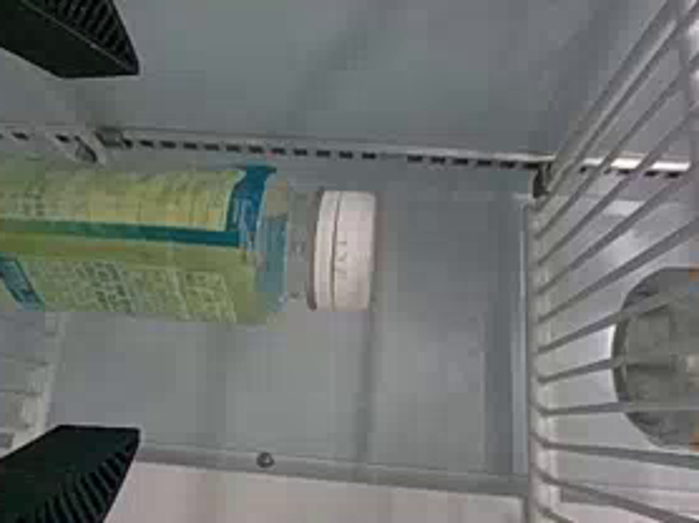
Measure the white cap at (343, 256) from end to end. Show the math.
Actual span ≈ 3.6 cm
Edge pixels: (343, 192), (343, 308)
Span in the image = 308 − 192 = 116 px
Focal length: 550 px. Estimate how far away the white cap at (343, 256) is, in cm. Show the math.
Depth = focal length × actual span / span in the image = 550 × 3.6 / 116 = 17.1 cm
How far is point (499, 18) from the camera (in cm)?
22.3
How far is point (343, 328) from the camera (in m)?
0.344
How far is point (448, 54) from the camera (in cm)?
24.6
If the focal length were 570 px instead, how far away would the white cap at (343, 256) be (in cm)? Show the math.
Depth = focal length × actual span / span in the image = 570 × 3.6 / 116 = 17.7 cm
